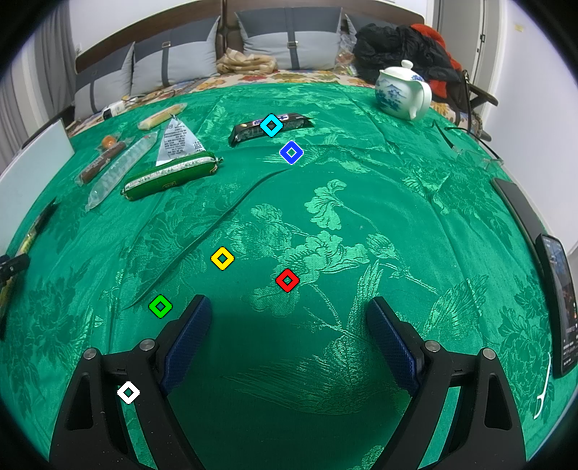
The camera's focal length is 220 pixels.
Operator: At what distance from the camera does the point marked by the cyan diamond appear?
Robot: 23.2 cm
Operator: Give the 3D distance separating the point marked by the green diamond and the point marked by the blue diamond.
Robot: 18.1 cm
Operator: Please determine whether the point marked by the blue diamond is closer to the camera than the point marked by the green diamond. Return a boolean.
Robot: False
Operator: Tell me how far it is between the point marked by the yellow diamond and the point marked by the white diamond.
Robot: 10.7 cm
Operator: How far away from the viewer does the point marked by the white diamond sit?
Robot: 8.1 cm
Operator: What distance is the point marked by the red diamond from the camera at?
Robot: 12.8 cm
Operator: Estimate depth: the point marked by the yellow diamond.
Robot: 13.8 cm
